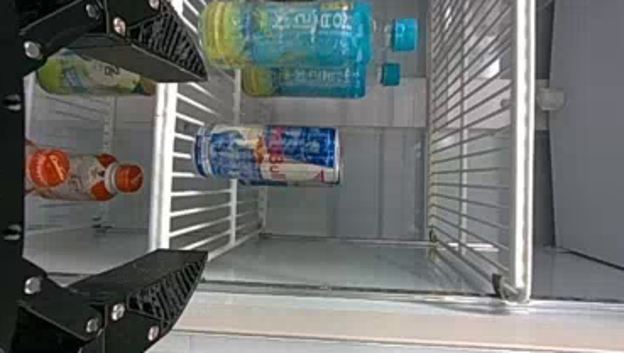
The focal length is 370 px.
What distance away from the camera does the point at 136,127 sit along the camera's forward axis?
0.656 m

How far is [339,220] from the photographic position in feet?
2.071

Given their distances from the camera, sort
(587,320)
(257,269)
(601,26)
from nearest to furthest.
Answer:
1. (587,320)
2. (257,269)
3. (601,26)

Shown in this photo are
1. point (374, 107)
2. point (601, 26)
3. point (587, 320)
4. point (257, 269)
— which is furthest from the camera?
point (374, 107)

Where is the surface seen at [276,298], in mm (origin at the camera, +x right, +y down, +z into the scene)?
(-29, 103, 315)

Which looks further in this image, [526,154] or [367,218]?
[367,218]

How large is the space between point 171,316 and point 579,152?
56.5cm

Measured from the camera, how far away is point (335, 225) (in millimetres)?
631

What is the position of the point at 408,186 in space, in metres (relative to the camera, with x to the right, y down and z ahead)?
(0.165, 0.017, 0.620)

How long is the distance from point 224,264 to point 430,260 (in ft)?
0.830

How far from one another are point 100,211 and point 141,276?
0.595m

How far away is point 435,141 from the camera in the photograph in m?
0.568

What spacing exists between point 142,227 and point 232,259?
28.8 centimetres

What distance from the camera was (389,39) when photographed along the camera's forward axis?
1.140ft

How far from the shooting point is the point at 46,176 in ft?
1.243

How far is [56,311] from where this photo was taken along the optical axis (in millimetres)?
100

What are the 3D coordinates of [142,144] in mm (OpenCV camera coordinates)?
(-294, -57, 656)

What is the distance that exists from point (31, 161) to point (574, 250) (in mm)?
681

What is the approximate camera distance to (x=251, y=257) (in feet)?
1.508

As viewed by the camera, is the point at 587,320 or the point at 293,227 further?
the point at 293,227

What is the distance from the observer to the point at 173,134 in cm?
30.4

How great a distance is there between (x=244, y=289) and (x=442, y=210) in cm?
35.7

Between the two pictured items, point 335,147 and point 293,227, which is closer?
point 335,147
